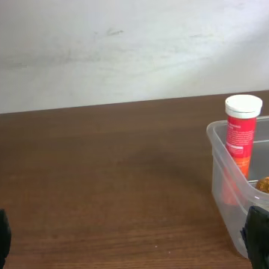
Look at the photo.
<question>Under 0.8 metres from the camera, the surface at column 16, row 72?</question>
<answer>yes</answer>
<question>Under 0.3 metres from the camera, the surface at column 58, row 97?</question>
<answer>no</answer>
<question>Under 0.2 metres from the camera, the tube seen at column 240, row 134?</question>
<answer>no</answer>
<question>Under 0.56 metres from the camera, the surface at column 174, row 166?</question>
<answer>yes</answer>
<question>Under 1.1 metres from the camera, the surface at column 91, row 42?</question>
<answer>yes</answer>
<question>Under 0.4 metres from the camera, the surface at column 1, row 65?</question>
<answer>no</answer>
